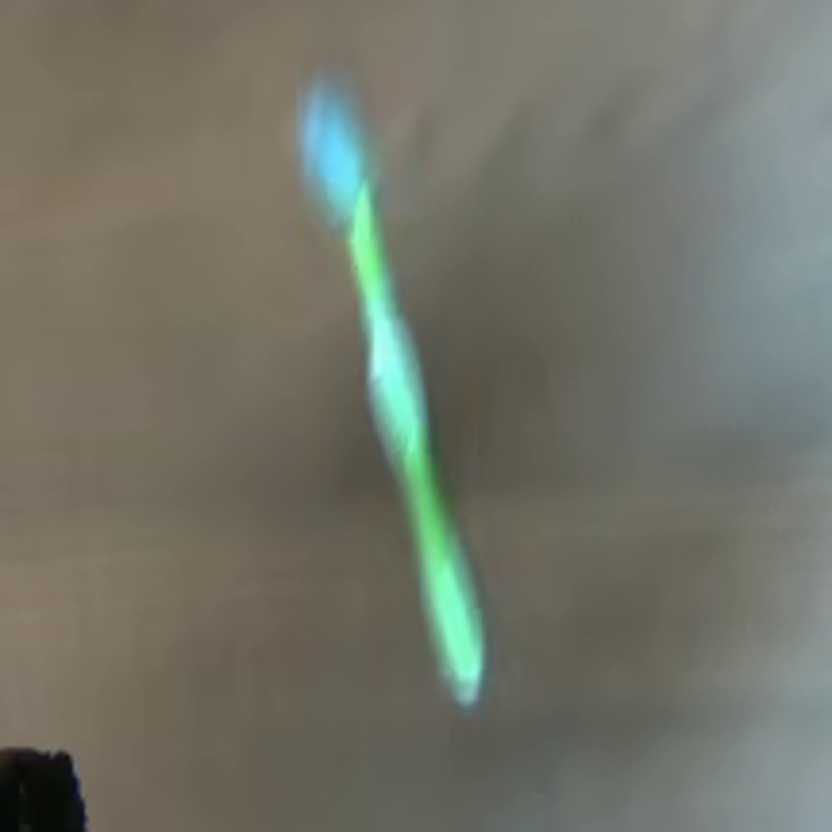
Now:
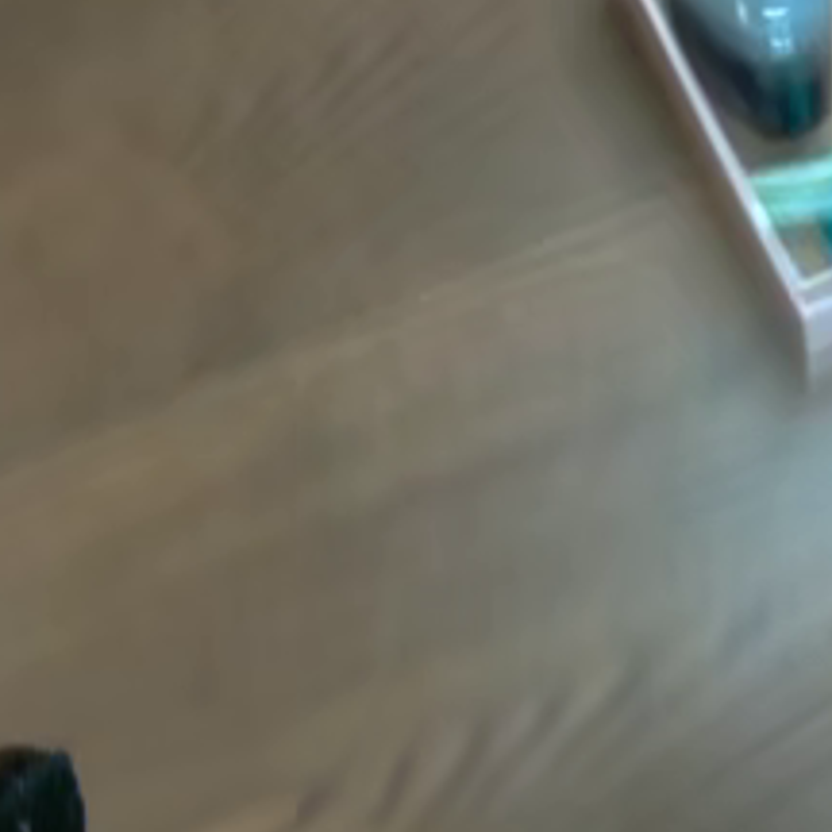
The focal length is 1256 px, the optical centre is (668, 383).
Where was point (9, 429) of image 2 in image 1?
[86, 484]
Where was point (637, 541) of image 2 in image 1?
out of view
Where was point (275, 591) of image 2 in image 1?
[381, 779]
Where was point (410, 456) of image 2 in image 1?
[580, 677]
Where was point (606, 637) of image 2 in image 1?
out of view
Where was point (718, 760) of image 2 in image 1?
out of view
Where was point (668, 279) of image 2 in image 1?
out of view
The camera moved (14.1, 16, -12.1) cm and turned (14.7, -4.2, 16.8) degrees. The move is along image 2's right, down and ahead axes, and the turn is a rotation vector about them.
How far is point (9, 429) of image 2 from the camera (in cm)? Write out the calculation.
Same point in image 1: (86, 484)
Lens distortion: small
Corrected for the turn = (86, 484) rotated by (-14.7, 4.2, -16.8) degrees = (260, 972)
Disparity in y = 972 - 429 = 543 px
Pixels from centre = 972 - 383 = 589 px
Depth = (focal length · move down - pixels from centre · move ahead) / disparity = (1256 · 16 - 589 · (-12.1)) / 543 = (20096 - (-7126.9)) / 543 = 27222.9 / 543 = 50.1 cm
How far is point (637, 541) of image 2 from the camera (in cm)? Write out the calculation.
Same point in image 1: out of view, so can't triangulate
Estimated depth ≈ 46.3 cm
